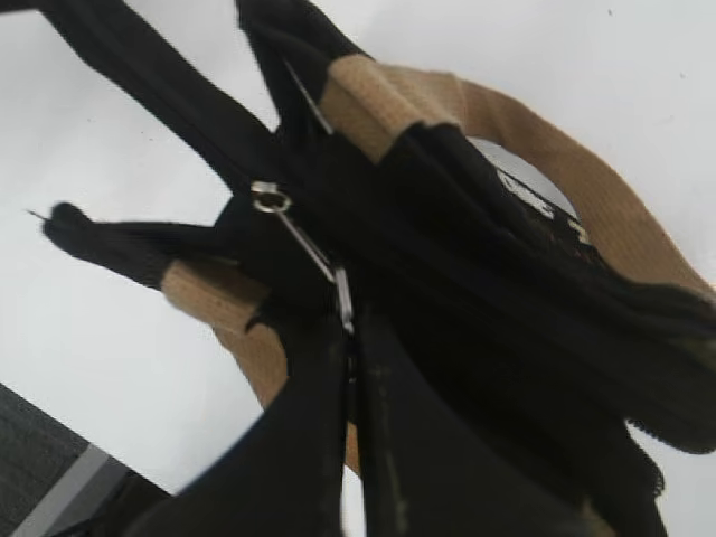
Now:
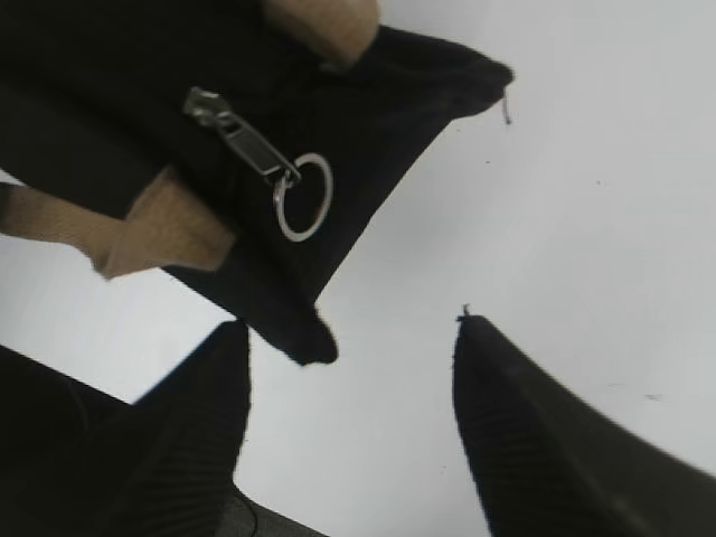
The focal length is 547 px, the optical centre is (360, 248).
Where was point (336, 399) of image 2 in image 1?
out of view
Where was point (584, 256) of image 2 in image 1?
out of view
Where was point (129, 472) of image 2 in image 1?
on the gripper
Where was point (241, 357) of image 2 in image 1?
on the gripper
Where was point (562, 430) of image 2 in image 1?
on the gripper
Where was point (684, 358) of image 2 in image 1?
out of view
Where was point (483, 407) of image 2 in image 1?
on the gripper
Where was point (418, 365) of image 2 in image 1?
out of view
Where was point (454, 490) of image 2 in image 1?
out of view
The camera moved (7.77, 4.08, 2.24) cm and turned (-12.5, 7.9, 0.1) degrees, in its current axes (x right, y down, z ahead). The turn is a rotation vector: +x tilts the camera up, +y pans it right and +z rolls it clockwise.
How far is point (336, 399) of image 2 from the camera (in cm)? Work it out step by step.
In image 1: out of view, so can't triangulate
Depth ≈ 34.2 cm
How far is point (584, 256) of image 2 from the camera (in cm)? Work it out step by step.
In image 1: out of view, so can't triangulate
Depth ≈ 33.8 cm
